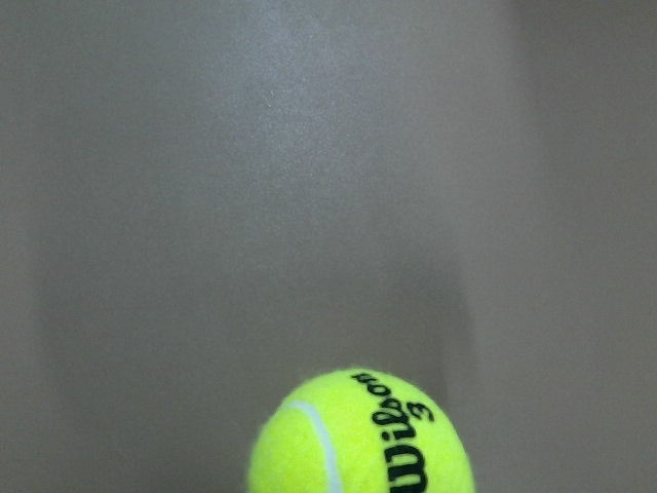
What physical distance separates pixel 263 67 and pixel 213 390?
0.447ft

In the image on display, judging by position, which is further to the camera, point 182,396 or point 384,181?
point 384,181

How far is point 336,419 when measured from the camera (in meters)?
0.132

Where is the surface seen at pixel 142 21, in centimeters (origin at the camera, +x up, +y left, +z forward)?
(9.6, 8.0, 20.2)

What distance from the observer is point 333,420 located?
0.432 feet

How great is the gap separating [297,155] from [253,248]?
4.4 cm

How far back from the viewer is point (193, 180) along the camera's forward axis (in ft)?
0.641

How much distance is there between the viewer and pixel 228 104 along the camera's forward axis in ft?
0.660

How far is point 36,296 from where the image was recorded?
18.3 centimetres

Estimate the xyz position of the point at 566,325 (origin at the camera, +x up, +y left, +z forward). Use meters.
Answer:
(-0.035, -0.102, 0.204)

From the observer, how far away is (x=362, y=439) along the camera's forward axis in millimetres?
127

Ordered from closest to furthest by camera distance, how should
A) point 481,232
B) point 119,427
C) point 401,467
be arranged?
point 401,467 < point 119,427 < point 481,232

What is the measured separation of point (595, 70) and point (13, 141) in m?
0.258

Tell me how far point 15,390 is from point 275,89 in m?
0.157

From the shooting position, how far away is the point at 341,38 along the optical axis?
0.691 feet

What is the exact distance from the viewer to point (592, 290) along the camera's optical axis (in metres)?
0.207

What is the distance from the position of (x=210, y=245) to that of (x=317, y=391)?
8.0cm

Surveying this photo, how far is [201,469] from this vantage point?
18.0cm

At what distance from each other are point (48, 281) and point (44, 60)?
0.303 ft

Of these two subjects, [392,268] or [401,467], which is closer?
[401,467]

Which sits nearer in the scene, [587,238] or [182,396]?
[182,396]

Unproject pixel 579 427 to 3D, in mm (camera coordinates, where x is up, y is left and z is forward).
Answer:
(-77, -105, 198)

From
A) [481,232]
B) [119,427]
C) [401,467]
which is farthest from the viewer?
[481,232]
